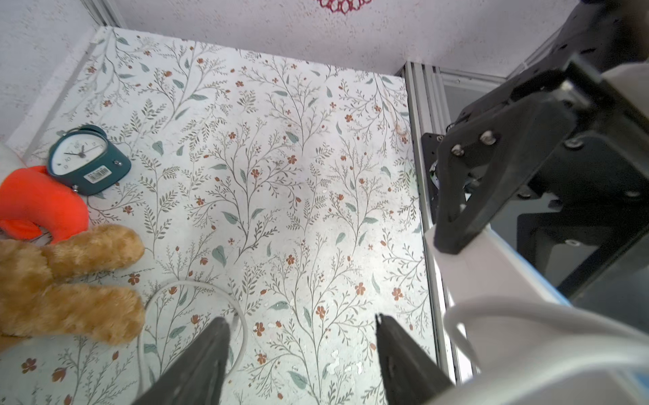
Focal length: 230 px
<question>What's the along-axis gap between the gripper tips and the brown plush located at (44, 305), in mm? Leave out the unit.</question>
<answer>112</answer>
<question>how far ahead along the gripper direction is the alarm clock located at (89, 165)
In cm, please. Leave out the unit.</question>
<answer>26.4</answer>
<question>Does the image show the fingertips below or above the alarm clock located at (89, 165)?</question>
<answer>below</answer>
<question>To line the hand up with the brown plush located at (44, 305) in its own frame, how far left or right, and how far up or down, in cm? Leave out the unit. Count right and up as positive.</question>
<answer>[-29.3, -12.4]</answer>
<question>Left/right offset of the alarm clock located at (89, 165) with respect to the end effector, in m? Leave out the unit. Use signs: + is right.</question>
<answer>-0.328</answer>
